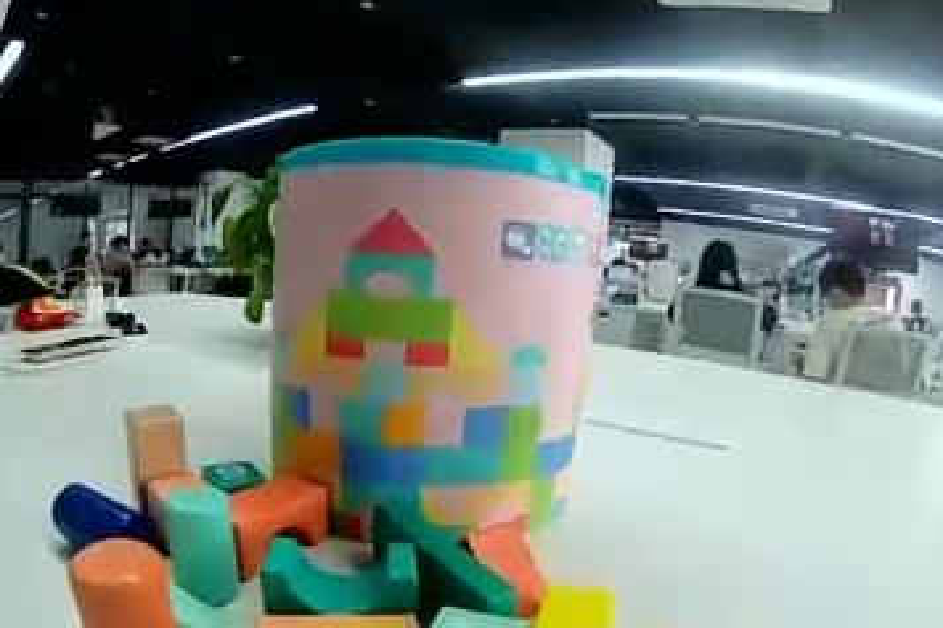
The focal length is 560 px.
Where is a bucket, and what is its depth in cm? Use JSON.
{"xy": [435, 261], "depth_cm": 24.7}
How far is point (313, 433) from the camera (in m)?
0.275
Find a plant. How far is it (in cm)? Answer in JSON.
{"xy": [247, 239], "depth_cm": 73.8}
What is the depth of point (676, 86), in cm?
405.4
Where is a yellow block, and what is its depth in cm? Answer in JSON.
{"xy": [578, 613], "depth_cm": 19.9}
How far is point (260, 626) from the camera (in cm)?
17.1
